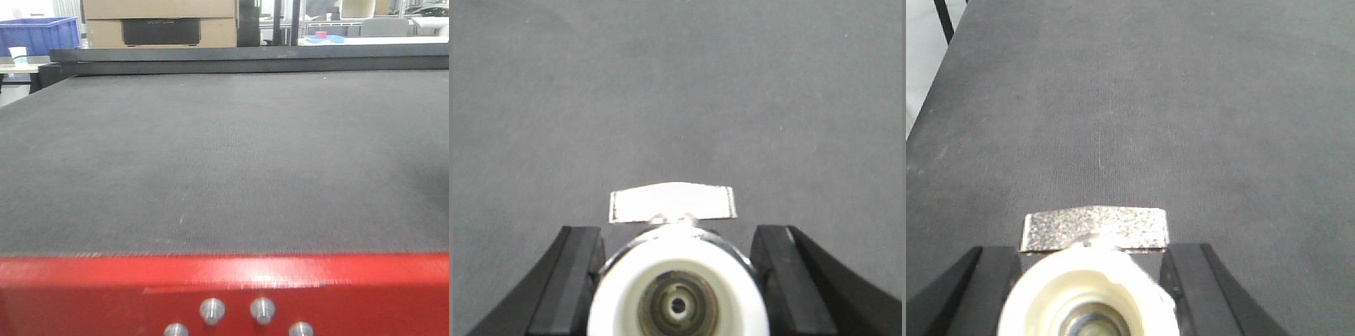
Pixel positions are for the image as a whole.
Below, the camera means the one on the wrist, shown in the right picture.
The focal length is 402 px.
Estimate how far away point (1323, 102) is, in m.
0.494
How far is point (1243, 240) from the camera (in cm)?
37.0
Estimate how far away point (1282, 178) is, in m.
0.419
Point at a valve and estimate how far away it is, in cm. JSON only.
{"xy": [1091, 301], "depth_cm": 10.1}
